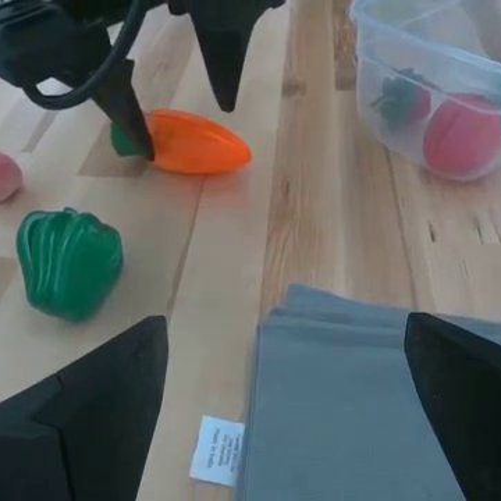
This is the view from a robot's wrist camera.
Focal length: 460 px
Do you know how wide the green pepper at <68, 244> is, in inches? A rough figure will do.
about 2 in
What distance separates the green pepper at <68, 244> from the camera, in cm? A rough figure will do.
about 21 cm
